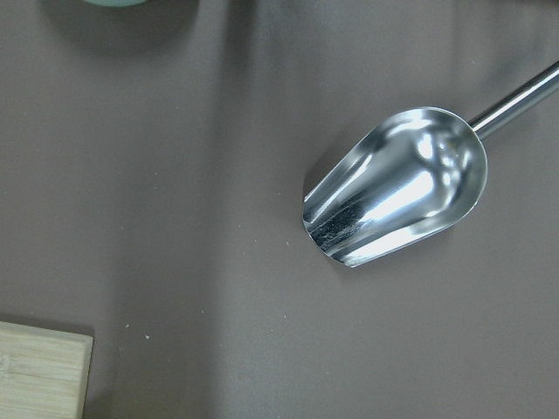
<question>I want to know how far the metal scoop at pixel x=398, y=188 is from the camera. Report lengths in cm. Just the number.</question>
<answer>32.8</answer>
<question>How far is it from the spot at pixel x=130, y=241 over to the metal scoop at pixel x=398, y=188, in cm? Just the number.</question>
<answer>22.8</answer>
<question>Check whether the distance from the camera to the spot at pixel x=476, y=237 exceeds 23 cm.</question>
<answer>Yep.</answer>
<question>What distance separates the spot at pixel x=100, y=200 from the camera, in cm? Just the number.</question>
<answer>34.1</answer>
